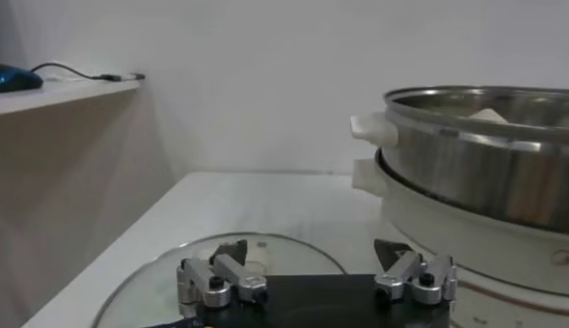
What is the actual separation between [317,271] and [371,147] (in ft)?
1.23

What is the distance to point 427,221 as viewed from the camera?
0.28 m

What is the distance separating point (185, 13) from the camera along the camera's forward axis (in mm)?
651

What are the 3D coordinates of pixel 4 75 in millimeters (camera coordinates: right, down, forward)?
(-405, -127, 472)

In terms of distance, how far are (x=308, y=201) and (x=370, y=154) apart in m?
0.20

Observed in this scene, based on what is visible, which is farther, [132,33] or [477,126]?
[132,33]

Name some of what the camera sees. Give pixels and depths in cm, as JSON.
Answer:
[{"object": "steamer", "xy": [495, 154], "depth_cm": 22.2}]

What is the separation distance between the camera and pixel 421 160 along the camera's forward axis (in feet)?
0.91

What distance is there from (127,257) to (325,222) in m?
0.30

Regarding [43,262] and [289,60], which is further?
[43,262]

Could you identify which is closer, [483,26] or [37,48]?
[483,26]

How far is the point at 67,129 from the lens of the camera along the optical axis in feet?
2.49

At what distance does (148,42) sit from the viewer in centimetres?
67.8

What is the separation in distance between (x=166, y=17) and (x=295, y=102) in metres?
0.31

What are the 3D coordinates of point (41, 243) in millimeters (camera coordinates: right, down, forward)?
(-670, 220, 885)

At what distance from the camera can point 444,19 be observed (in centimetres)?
59.6

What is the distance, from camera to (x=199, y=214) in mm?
562

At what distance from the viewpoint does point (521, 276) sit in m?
0.24
